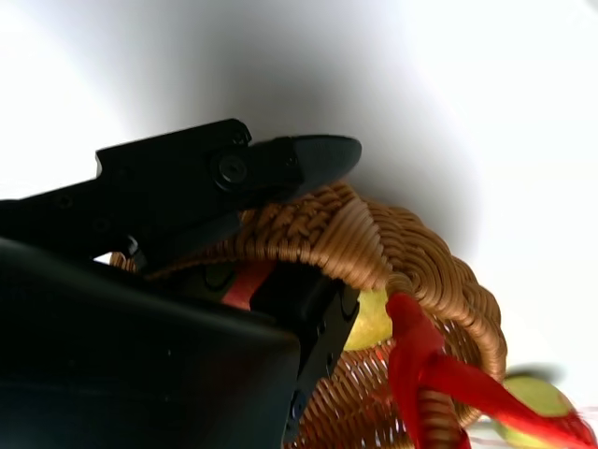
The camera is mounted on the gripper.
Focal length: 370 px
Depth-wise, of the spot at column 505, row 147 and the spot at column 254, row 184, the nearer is the spot at column 254, row 184.
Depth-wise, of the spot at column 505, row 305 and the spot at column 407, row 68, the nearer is the spot at column 407, row 68.
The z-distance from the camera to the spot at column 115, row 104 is 182 millimeters.
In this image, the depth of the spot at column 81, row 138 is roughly 194 millimeters.
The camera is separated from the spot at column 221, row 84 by 177 millimeters.
